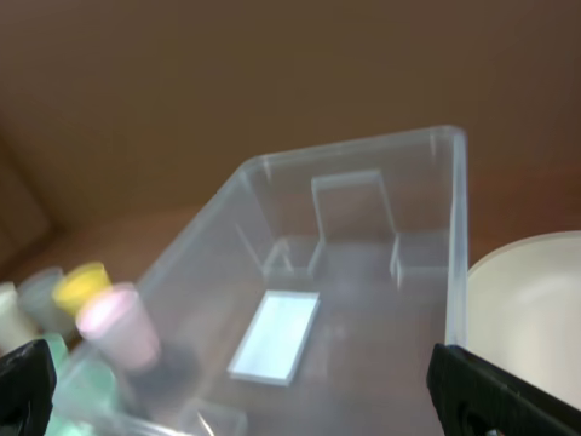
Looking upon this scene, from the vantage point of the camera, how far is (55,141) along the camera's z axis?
831mm

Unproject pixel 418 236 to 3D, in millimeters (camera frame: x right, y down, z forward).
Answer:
(159, 24, 513)

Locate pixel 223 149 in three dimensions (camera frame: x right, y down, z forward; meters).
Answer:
(-0.125, -0.126, 0.714)

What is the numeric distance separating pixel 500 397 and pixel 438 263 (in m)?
0.410

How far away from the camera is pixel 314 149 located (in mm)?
511

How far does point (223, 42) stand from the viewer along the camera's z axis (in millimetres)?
601

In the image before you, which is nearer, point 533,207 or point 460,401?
point 460,401

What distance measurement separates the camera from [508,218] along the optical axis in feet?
1.630

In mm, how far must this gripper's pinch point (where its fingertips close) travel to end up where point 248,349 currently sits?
360

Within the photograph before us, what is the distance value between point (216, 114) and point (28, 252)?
61.8 centimetres

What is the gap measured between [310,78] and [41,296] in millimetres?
528

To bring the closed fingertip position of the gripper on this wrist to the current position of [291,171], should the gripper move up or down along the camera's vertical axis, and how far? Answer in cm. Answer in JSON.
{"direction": "up", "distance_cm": 9.7}

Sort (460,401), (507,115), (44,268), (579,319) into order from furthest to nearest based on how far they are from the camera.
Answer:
(44,268) → (507,115) → (579,319) → (460,401)

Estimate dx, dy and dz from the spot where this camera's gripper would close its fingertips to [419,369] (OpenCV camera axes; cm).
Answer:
(12.2, 10.0, 26.4)

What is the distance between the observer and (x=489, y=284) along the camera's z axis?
1.233ft

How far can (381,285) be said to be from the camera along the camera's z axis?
461 mm

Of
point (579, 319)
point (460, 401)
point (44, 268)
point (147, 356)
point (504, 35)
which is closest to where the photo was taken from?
point (460, 401)

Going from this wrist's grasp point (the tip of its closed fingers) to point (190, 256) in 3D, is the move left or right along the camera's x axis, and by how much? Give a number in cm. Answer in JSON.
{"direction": "left", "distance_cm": 10.6}

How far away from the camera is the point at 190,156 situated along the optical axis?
2.444 feet

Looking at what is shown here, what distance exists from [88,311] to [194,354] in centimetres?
13.7

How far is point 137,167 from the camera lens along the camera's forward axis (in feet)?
2.635

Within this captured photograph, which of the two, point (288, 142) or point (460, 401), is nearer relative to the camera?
point (460, 401)

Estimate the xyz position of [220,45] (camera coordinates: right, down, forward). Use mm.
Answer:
(-109, -270, 603)

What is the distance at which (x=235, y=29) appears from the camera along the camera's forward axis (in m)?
0.583

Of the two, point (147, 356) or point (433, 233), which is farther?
point (433, 233)

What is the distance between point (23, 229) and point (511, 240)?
1032 millimetres

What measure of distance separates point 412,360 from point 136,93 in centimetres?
62.7
